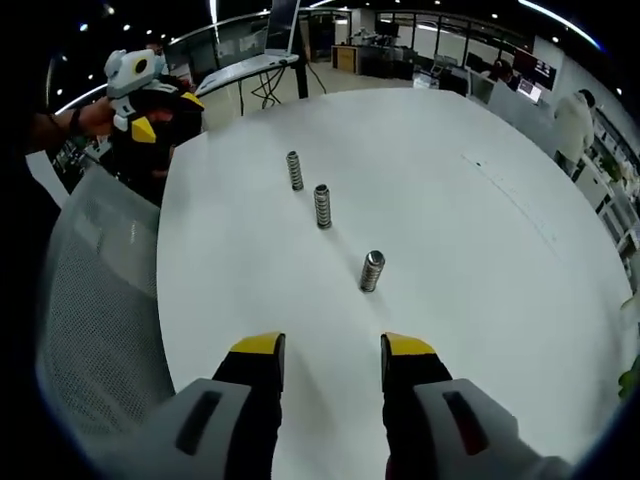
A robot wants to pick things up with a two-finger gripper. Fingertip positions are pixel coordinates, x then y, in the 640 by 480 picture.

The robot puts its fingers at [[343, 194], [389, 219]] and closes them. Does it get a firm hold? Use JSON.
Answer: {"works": false, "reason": "misses"}

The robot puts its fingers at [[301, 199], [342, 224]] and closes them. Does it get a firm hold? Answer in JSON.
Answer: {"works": true}

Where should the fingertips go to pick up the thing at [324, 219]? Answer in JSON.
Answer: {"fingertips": [[306, 210], [340, 207]]}

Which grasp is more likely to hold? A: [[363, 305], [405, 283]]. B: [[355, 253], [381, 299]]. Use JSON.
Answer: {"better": "B", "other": "slips"}

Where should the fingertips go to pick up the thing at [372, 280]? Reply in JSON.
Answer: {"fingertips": [[350, 268], [390, 281]]}

